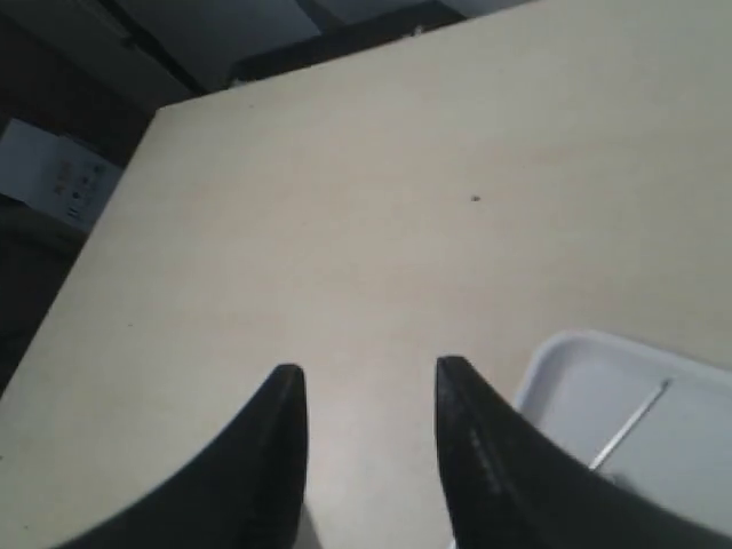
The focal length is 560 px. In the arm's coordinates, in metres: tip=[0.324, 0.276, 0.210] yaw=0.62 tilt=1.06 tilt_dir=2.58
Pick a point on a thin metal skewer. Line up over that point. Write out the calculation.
Thin metal skewer: at (652, 399)
Where the gripper would land: (623, 534)
Gap right in the image ≈ 0.030 m
Gap up in the image ≈ 0.064 m
Image right, in the arm's axes = (cos(yaw), sin(yaw)) = (cos(0.62), sin(0.62)) = (0.814, 0.581)
Image up, in the arm's axes = (-sin(yaw), cos(yaw)) = (-0.581, 0.814)
Move = gap right · image right + gap up · image up = 0.030 · (0.814, 0.581) + 0.064 · (-0.581, 0.814) = (-0.013, 0.070) m
Target = tip + move = (0.324, 0.276) + (-0.013, 0.070) = (0.311, 0.346) m
Distance to move = √((-0.013)² + 0.070²) = 0.071 m
Lined up before moving (within 0.02 m)? 0.071 ≥ 0.02, so no
